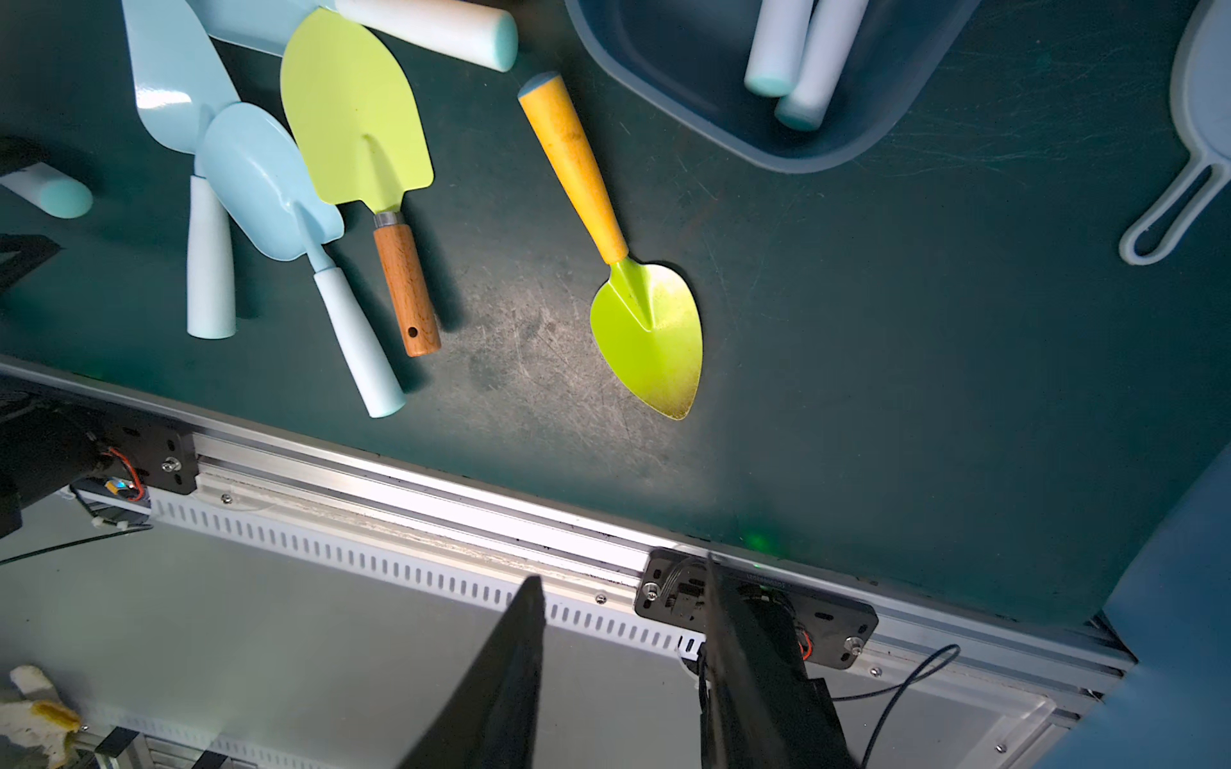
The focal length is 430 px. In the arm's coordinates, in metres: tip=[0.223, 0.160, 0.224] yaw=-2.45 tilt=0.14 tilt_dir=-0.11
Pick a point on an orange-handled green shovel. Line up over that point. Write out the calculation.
Orange-handled green shovel: pixel (643, 311)
Going straight down, the gripper lands at: (656, 325)
Error right in the picture ≈ -0.009 m
Error up in the picture ≈ 0.009 m
Picture right, in the arm's axes = (cos(yaw), sin(yaw)) = (cos(-2.45), sin(-2.45)) = (-0.770, -0.638)
Picture up, in the arm's axes = (-sin(yaw), cos(yaw)) = (0.638, -0.770)
Move = error right × picture right + error up × picture up = -0.009 × (-0.770, -0.638) + 0.009 × (0.638, -0.770) = (0.013, -0.001) m
Target = tip + move = (0.223, 0.160) + (0.013, -0.001) = (0.236, 0.159) m
Distance to move = √(0.013² + (-0.001)²) = 0.013 m
Lined up to begin with (within 0.02 m)? 0.013 < 0.02, so yes
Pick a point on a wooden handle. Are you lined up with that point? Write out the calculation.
Wooden handle: pixel (545, 100)
Going straight down, the gripper lands at: (656, 325)
Error right in the picture ≈ -0.061 m
Error up in the picture ≈ 0.119 m
Picture right, in the arm's axes = (cos(yaw), sin(yaw)) = (cos(-2.45), sin(-2.45)) = (-0.770, -0.638)
Picture up, in the arm's axes = (-sin(yaw), cos(yaw)) = (0.638, -0.770)
Move = error right × picture right + error up × picture up = -0.061 × (-0.770, -0.638) + 0.119 × (0.638, -0.770) = (0.123, -0.053) m
Target = tip + move = (0.223, 0.160) + (0.123, -0.053) = (0.346, 0.107) m
Distance to move = √(0.123² + (-0.053)²) = 0.134 m
Lined up (within 0.02 m)? 0.134 ≥ 0.02, so no
